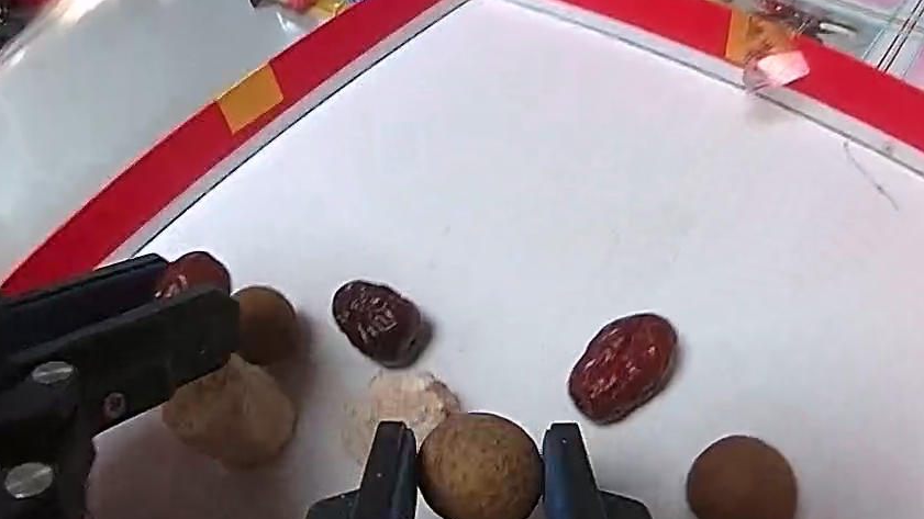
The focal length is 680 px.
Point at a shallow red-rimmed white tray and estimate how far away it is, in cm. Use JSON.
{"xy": [531, 140], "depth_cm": 22.5}
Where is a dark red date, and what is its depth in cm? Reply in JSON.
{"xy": [623, 369], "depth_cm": 15.1}
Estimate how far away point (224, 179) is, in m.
0.242
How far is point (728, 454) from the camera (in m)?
0.127
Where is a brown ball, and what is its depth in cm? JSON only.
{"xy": [738, 483], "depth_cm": 12.3}
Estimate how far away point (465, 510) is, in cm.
11.1
